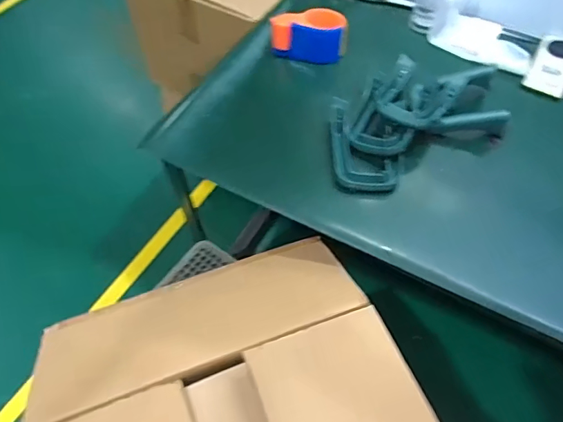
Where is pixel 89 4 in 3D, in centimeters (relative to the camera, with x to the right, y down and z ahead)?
(-85.3, -92.0, 200.8)

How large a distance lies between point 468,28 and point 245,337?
2.503 feet

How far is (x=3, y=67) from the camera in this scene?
1.930 metres

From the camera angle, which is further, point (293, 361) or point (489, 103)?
point (489, 103)

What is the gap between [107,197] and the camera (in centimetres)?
204.9

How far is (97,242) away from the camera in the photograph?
1.997 metres

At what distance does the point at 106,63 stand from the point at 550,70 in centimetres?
183.0

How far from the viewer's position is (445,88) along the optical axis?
30.94 inches

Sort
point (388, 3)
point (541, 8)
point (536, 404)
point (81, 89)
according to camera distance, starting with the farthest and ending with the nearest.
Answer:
1. point (81, 89)
2. point (541, 8)
3. point (536, 404)
4. point (388, 3)

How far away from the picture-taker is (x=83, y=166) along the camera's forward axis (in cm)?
202.2

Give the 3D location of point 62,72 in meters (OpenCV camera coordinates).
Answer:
(-0.951, -0.601, 1.966)

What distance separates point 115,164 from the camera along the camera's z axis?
2078 mm

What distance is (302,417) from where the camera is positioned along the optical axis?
0.535 meters

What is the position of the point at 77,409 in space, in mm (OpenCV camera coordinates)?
(-260, 254, 577)

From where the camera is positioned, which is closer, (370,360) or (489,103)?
(370,360)

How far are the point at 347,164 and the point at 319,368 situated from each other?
33.2cm

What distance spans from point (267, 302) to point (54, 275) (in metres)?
1.473

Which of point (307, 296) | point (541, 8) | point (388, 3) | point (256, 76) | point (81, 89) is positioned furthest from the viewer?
point (81, 89)

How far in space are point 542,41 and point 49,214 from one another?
1.888m

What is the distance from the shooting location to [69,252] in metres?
1.940

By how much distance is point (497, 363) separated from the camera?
1286 mm

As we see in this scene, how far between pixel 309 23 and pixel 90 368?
2.284 feet
